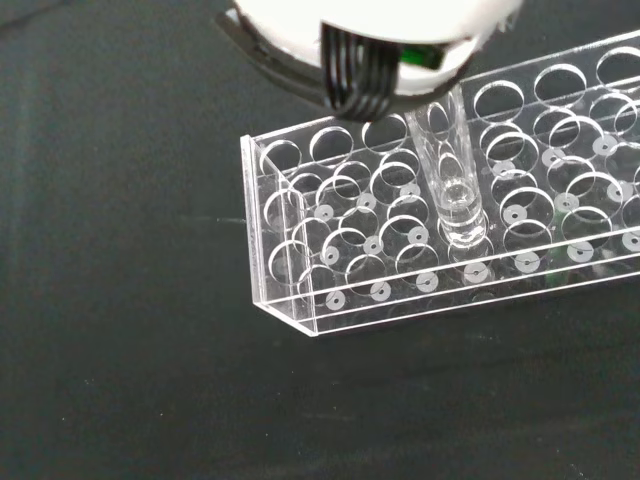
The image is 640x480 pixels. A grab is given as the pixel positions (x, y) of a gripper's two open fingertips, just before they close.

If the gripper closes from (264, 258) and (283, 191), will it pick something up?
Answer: No

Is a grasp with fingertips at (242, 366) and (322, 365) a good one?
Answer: No

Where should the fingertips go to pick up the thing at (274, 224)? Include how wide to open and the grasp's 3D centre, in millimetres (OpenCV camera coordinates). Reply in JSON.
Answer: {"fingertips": [[245, 222], [318, 211]], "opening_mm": 37, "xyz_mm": [-20, -12, 292]}

